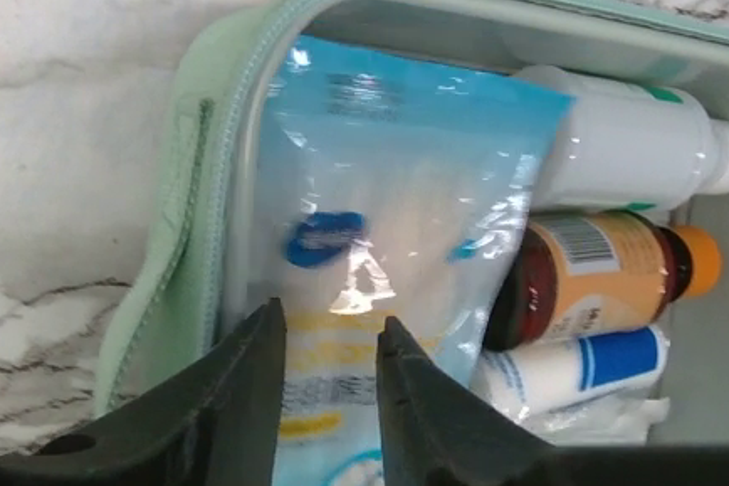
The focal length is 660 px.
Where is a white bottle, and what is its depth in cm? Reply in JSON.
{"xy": [627, 138], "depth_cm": 20.6}
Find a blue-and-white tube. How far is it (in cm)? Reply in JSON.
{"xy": [576, 365], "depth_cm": 23.6}
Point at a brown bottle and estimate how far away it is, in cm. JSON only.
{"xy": [593, 283], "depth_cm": 21.1}
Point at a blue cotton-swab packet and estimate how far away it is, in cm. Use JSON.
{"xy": [375, 222], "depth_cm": 17.3}
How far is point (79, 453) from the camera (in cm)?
7.4
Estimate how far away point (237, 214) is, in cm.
12.8
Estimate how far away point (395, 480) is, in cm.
10.8
